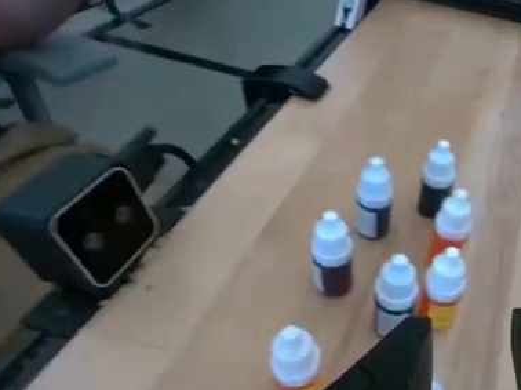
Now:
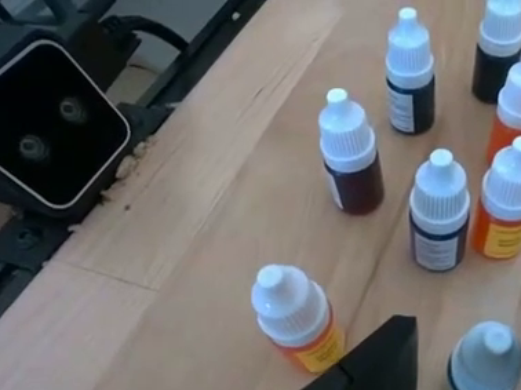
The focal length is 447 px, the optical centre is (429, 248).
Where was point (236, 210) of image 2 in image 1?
[238, 291]
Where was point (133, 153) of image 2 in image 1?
[153, 245]
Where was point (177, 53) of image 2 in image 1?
[187, 168]
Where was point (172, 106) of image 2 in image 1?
[185, 209]
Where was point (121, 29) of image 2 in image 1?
[155, 154]
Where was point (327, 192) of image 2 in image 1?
[310, 280]
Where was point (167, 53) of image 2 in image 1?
[180, 168]
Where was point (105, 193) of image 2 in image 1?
[130, 276]
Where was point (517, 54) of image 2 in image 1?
[449, 188]
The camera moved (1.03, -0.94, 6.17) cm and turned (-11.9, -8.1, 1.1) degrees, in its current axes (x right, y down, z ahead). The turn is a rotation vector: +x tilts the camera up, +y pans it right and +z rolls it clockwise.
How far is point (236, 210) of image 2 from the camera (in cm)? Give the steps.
Match in image 1: (238, 291)
Lens distortion: small
With the camera's turn undone = (238, 291) rotated by (11.9, 8.1, -1.1) degrees = (309, 201)
Disparity in x = 309 - 236 = 73 px
Pixels from centre = 309 - 429 = -120 px
Depth = (focal length · move right - pixels from centre · move ahead) / disparity = (447 · 1.03 - (-120) · 6.17) / 73 = (460.41 - (-740.4)) / 73 = 1200.81 / 73 = 16.4 cm
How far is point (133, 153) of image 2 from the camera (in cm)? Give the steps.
Match in image 1: (153, 245)
Lens distortion: small
With the camera's turn undone = (153, 245) rotated by (11.9, 8.1, -1.1) degrees = (228, 159)
Disparity in x = 228 - 133 = 95 px
Pixels from centre = 228 - 429 = -201 px
Depth = (focal length · move right - pixels from centre · move ahead) / disparity = (447 · 1.03 - (-201) · 6.17) / 95 = (460.41 - (-1240.17)) / 95 = 1700.58 / 95 = 17.9 cm
